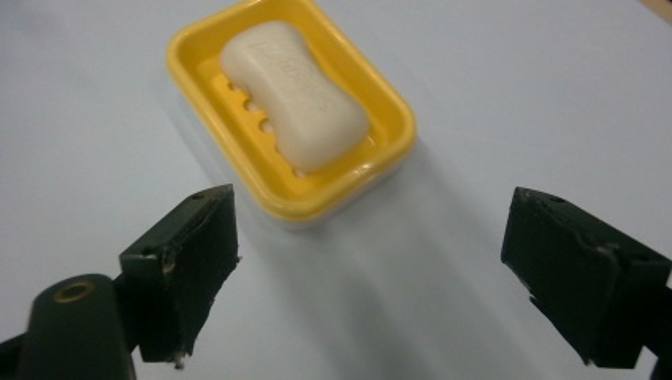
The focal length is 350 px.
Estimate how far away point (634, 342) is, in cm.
6.8
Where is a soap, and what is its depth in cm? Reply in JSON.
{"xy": [294, 94], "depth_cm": 17.4}
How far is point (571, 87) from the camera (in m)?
0.244
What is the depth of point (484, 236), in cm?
20.0
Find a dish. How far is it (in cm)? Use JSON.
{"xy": [349, 190], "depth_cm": 16.7}
